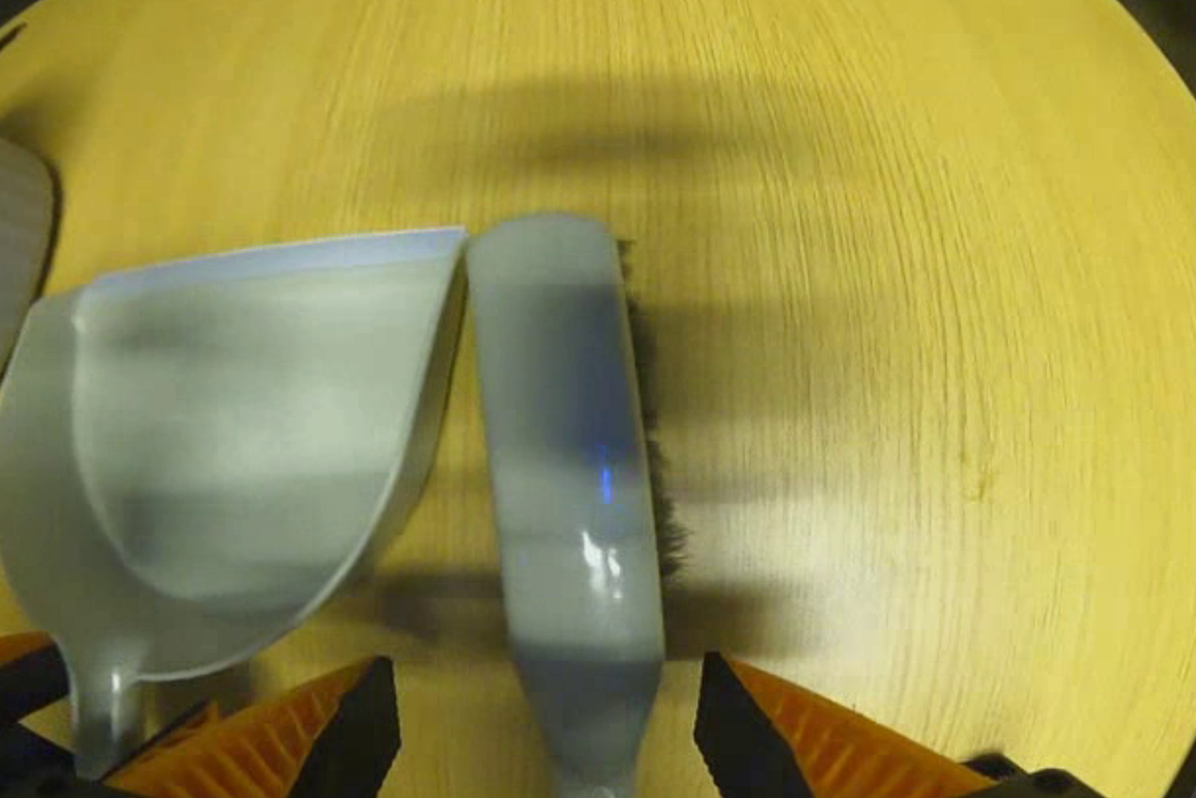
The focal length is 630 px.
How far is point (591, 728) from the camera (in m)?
0.145
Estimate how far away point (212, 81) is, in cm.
24.3
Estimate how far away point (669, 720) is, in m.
0.177
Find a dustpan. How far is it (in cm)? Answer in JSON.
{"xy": [218, 446], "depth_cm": 21.3}
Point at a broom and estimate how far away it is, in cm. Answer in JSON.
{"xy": [561, 463], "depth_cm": 15.0}
